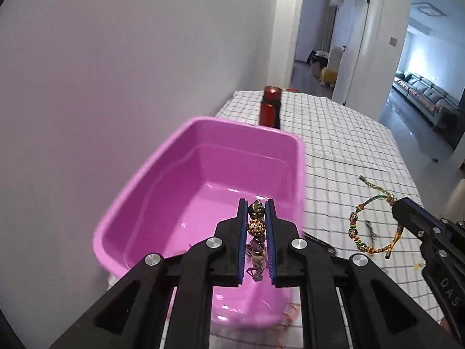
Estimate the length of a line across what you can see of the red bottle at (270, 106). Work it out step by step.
Real span ≈ 6.5 cm
Edge pixels: (260, 106), (280, 107)
Span in pixels = √((280 − 260)² + (107 − 106)²) = 20 px
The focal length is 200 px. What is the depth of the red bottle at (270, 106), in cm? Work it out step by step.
Depth = focal length × real span / span in pixels = 200 × 6.5 / 20 = 65.0 cm
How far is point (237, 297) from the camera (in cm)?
29.8
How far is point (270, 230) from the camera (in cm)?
9.0
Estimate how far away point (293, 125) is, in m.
0.812
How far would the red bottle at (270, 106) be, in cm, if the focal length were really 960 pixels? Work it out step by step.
Depth = focal length × real span / span in pixels = 960 × 6.5 / 20 = 312.0 cm
